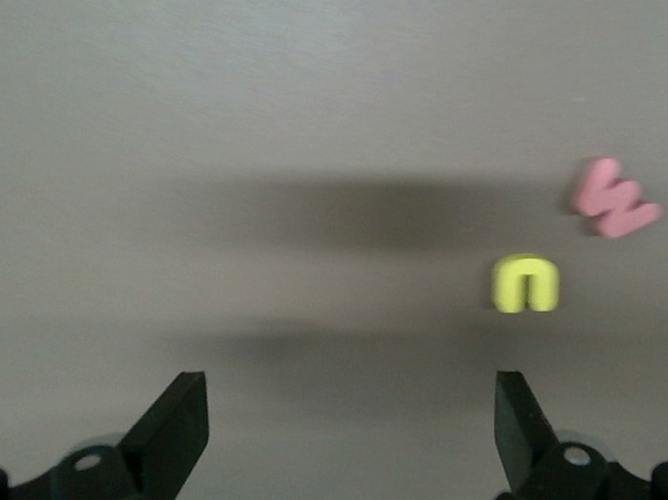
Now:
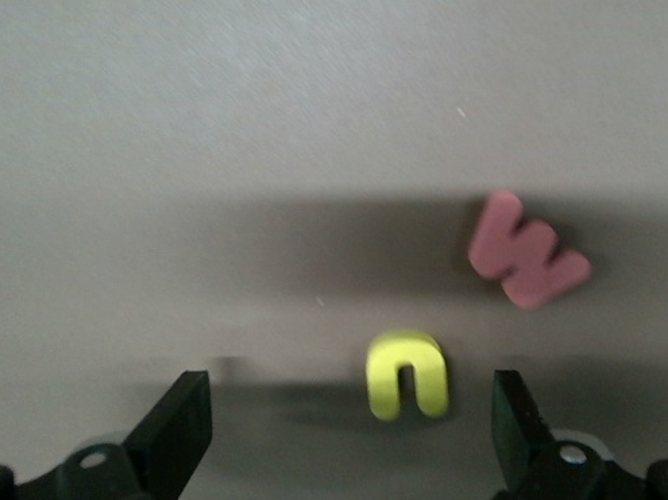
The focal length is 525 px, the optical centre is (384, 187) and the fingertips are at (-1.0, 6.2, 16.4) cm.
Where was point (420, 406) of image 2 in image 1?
[538, 303]
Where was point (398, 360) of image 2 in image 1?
[522, 273]
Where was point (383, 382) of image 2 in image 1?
[508, 288]
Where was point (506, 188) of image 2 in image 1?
[607, 154]
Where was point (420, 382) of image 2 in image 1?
[539, 286]
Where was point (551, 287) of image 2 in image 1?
[633, 224]
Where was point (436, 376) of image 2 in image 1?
[552, 283]
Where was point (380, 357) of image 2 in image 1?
[506, 272]
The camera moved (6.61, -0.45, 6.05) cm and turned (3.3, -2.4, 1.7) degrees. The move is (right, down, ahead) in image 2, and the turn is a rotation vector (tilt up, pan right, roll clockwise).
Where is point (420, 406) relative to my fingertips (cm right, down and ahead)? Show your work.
Same point in image 1: (538, 303)
Lens distortion: small
Corrected for the turn = (538, 303) rotated by (-3.3, 2.4, -1.7) degrees = (569, 332)
Disparity in x = 569 - 420 = 149 px
Pixels from centre = 569 - 384 = 185 px
Depth = (focal length · move right - pixels from centre · move ahead) / disparity = (525 · 6.61 - 185 · 6.05) / 149 = (3470.25 - 1119.25) / 149 = 2351 / 149 = 15.8 cm
Right of the camera = (x - centre x) · depth / focal length = (420 - 384) · 15.8 / 525 = 1.1 cm
Down from the camera = (y - centre y) · depth / focal length = (406 - 187) · 15.8 / 525 = 6.6 cm
Offset = (right, down, depth) - fingertips = (1.1, 6.6, 15.8) - (-1.0, 6.2, 16.4) = (2.1, 0.4, -0.6) cm
Would the fingertips close on that exact spot? maybe
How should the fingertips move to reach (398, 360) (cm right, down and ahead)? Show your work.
Same point in image 1: (522, 273)
Lens distortion: small
Corrected for the turn = (522, 273) rotated by (-3.3, 2.4, -1.7) degrees = (550, 301)
Disparity in x = 550 - 398 = 152 px
Pixels from centre = 550 - 384 = 166 px
Depth = (focal length · move right - pixels from centre · move ahead) / disparity = (525 · 6.61 - 166 · 6.05) / 152 = (3470.25 - 1004.3) / 152 = 2465.95 / 152 = 16.2 cm
Right of the camera = (x - centre x) · depth / focal length = (398 - 384) · 16.2 / 525 = 0.4 cm
Down from the camera = (y - centre y) · depth / focal length = (360 - 187) · 16.2 / 525 = 5.3 cm
Offset = (right, down, depth) - fingertips = (0.4, 5.3, 16.2) - (-1.0, 6.2, 16.4) = (1.4, -0.9, -0.2) cm
Would the fingertips close on that exact spot? yes
